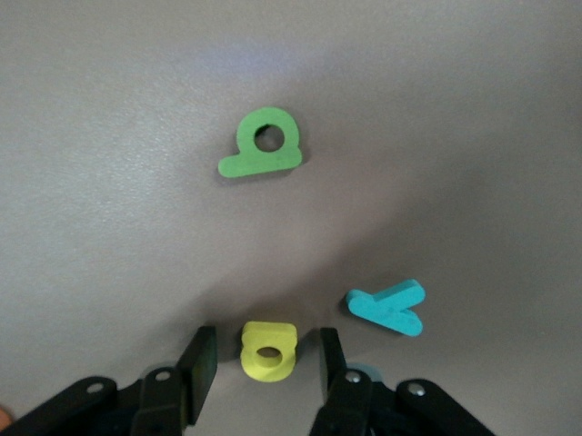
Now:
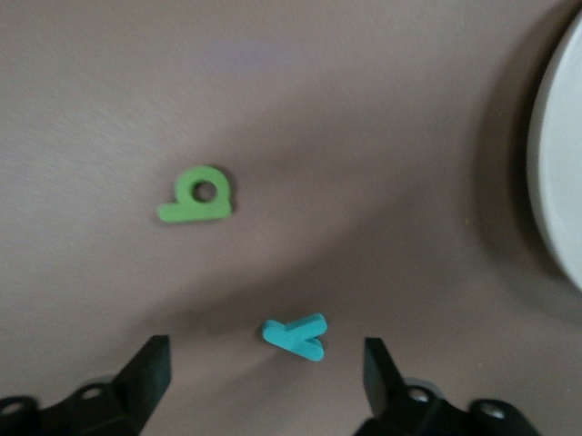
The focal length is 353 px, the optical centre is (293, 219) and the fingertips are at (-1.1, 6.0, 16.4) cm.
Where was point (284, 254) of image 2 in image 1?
[367, 210]
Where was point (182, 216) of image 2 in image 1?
[246, 170]
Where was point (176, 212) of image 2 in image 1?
[239, 165]
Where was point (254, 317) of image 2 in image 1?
[336, 287]
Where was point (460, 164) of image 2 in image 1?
out of view
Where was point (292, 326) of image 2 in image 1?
[381, 296]
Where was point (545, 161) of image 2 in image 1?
out of view
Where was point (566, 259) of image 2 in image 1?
out of view
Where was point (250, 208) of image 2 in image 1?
[324, 155]
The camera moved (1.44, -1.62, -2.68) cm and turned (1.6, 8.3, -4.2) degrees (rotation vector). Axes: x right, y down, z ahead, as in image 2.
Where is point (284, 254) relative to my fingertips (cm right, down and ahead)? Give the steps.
Match in image 1: (367, 210)
Lens distortion: small
With the camera's turn undone = (367, 210) rotated by (-1.6, -8.3, 4.2) degrees = (315, 223)
Disparity in x = 315 − 284 = 31 px
Pixels from centre = 315 − 293 = 22 px
Depth = (focal length × move right − pixels from centre × move ahead) ÷ disparity = (353 × 1.44 − 22 × (-2.68)) ÷ 31 = (508.32 − (-58.96)) ÷ 31 = 567.28 ÷ 31 = 18.3 cm
Right of the camera = (x − centre x) × depth ÷ focal length = (284 − 293) × 18.3 ÷ 353 = -0.5 cm
Down from the camera = (y − centre y) × depth ÷ focal length = (254 − 219) × 18.3 ÷ 353 = 1.8 cm
From the fingertips = (right, down, depth) − fingertips = (-0.5, 1.8, 18.3) − (-1.1, 6.0, 16.4) = (0.6, -4.2, 1.9) cm
Between the fingers? no
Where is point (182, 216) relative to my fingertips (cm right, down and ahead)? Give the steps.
Match in image 1: (246, 170)
Lens distortion: small
With the camera's turn undone = (246, 170) rotated by (-1.6, -8.3, 4.2) degrees = (196, 173)
Disparity in y = 173 − 216 = -43 px
Pixels from centre = 173 − 219 = -46 px
Depth = (focal length × move down − pixels from centre × move ahead) ÷ disparity = (353 × (-1.62) − (-46) × (-2.68)) ÷ (-43) = (-571.86 − 123.28) ÷ (-43) = -695.14 ÷ (-43) = 16.2 cm
Right of the camera = (x − centre x) × depth ÷ focal length = (182 − 293) × 16.2 ÷ 353 = -5.1 cm
Down from the camera = (y − centre y) × depth ÷ focal length = (216 − 219) × 16.2 ÷ 353 = -0.1 cm
From the fingertips = (right, down, depth) − fingertips = (-5.1, -0.1, 16.2) − (-1.1, 6.0, 16.4) = (-4.0, -6.1, -0.2) cm
Between the fingers? no
